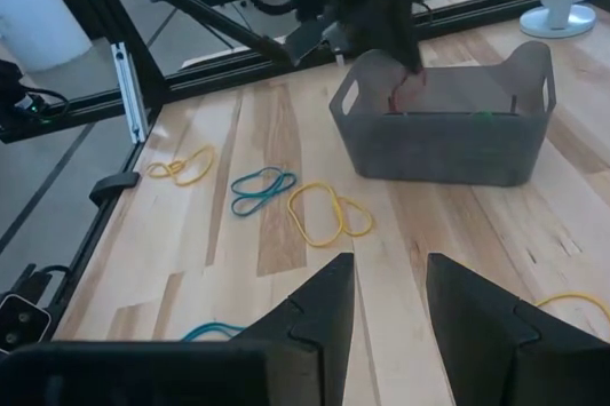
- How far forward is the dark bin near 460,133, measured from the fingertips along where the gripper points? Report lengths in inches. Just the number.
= 8.4
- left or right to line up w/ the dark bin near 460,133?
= right
